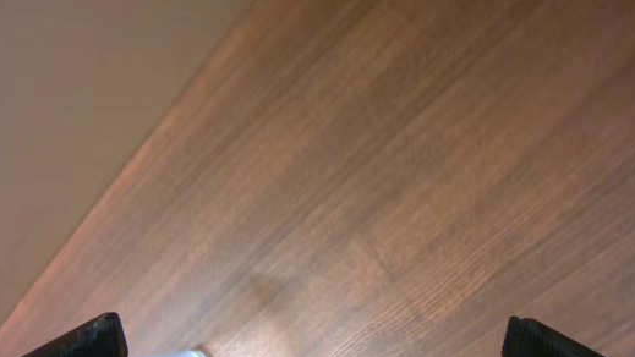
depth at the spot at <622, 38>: 0.295 m
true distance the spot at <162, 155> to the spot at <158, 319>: 0.195 m
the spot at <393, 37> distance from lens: 0.382 m
